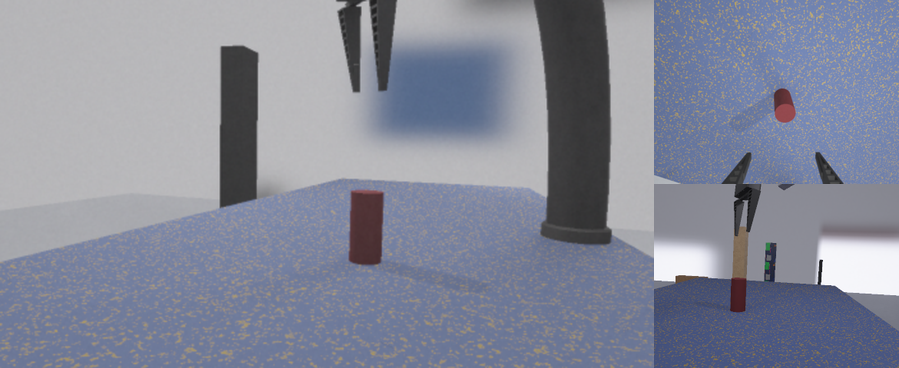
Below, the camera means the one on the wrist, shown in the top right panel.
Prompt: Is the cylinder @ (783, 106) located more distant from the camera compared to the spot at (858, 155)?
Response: No.

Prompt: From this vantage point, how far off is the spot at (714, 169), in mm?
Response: 412

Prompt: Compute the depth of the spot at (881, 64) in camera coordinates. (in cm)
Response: 32.9

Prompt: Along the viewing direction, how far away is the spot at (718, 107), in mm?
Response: 352

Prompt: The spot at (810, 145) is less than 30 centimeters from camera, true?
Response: No.

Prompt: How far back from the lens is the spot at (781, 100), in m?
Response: 0.283

